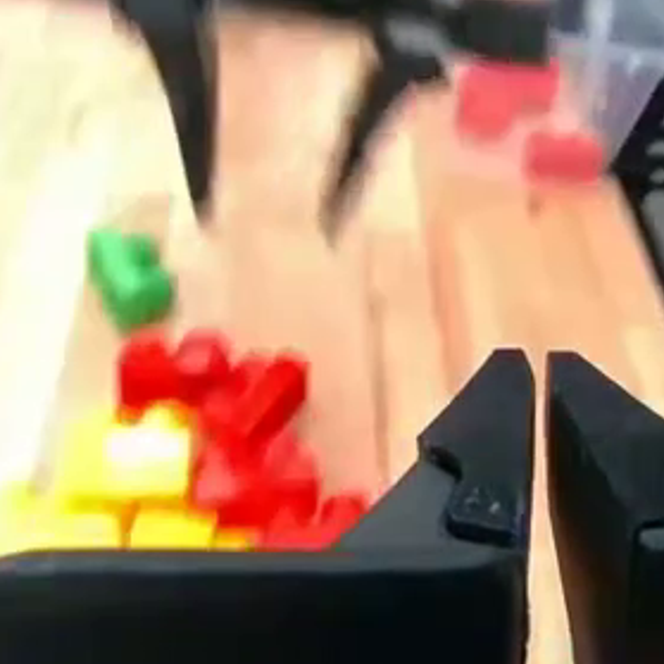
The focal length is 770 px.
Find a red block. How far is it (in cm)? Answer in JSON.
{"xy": [146, 367], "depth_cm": 43.4}
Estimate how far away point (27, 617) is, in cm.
3.7
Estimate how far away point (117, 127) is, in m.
0.613
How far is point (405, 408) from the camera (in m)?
0.487
